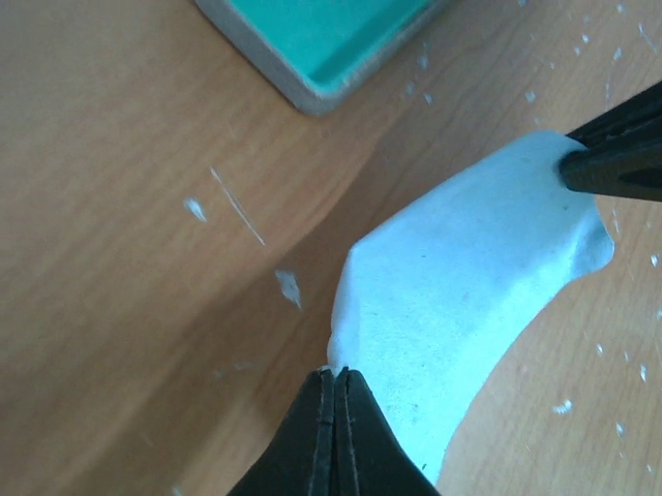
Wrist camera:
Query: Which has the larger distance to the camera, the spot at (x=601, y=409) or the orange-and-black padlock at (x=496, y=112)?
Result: I don't see any orange-and-black padlock in this image.
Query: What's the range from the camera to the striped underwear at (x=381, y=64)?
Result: I don't see any striped underwear in this image.
